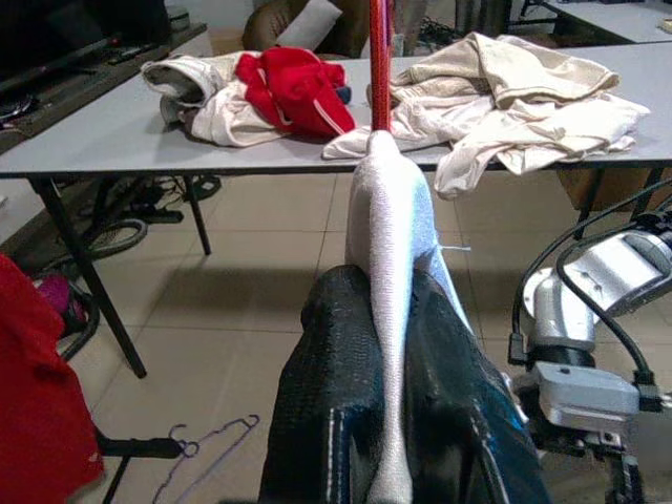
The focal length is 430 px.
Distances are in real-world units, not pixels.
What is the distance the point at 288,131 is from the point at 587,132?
53.7cm

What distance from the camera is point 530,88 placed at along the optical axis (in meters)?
0.75

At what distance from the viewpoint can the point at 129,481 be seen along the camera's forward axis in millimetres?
1025

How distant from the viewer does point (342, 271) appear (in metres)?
0.08

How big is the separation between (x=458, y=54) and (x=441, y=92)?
0.283ft

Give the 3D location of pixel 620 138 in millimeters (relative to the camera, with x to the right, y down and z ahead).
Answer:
(469, -189, 700)

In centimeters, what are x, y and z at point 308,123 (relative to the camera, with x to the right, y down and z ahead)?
(-5.6, -24.4, 80.6)

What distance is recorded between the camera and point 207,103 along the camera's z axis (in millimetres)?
852

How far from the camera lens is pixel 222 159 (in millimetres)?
795

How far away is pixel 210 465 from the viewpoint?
3.416 ft

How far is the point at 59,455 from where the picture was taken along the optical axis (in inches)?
32.96

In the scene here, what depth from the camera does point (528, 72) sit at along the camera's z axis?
0.77 metres

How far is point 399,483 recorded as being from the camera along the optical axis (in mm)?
62

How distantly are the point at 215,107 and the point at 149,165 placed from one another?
0.569 feet

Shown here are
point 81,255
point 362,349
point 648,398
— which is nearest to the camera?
point 362,349

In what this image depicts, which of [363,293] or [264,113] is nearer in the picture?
[363,293]

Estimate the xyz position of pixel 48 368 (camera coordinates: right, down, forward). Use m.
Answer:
(-0.503, 0.202, 0.740)

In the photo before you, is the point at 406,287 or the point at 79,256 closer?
the point at 406,287

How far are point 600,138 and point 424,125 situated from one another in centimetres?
28.2

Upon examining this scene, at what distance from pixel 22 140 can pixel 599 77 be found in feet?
4.98

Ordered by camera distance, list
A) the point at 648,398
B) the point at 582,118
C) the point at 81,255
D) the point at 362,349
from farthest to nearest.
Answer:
the point at 81,255 → the point at 582,118 → the point at 648,398 → the point at 362,349

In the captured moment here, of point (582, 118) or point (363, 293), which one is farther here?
point (582, 118)

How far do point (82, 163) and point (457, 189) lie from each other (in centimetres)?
70.0
